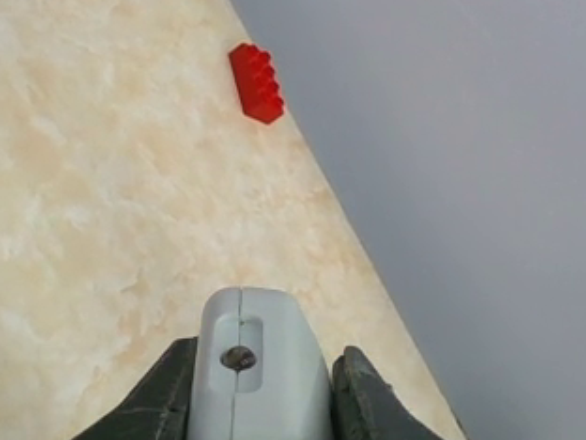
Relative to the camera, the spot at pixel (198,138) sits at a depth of 0.612 m.
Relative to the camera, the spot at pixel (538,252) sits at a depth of 0.721 m.
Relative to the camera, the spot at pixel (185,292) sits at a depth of 0.516 m.
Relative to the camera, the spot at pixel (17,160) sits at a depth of 0.458 m.
